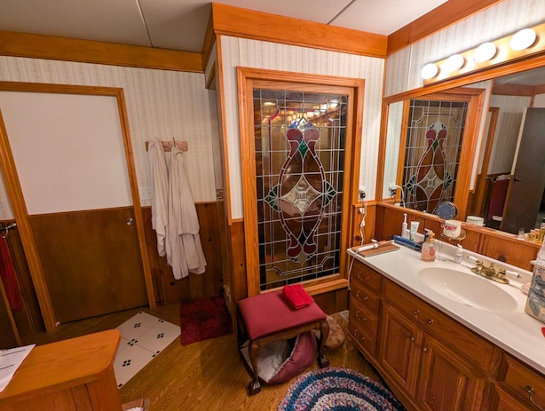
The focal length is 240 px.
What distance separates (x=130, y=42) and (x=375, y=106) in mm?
2150

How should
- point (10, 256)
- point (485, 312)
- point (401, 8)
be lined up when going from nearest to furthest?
point (485, 312)
point (401, 8)
point (10, 256)

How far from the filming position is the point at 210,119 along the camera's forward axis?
2439mm

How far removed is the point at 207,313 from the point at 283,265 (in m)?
1.03

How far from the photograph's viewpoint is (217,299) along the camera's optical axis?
2718mm

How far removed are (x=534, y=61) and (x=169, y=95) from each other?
255 cm

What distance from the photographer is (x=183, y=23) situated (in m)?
1.76

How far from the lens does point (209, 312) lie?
2.51 m

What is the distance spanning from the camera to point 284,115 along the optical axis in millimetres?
1875

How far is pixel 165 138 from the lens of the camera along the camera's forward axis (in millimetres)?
2347

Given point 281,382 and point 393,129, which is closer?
point 281,382

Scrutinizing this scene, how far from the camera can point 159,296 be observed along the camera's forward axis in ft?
8.59

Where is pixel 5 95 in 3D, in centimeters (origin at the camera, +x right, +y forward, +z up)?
(-212, 194, 87)

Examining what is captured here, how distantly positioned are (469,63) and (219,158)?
1793 mm

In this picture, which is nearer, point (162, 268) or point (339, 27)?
point (339, 27)

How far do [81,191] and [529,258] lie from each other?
130 inches

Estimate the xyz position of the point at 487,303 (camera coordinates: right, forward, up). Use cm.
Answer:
(121, 134, -55)

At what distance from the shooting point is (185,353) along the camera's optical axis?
6.58ft

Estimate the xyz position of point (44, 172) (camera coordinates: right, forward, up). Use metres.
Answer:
(-1.98, 2.11, 0.28)

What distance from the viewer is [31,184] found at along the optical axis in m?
2.09

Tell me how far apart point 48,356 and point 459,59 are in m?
2.39

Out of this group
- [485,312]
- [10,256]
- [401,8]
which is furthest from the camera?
[10,256]

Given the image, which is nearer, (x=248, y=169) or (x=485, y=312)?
(x=485, y=312)
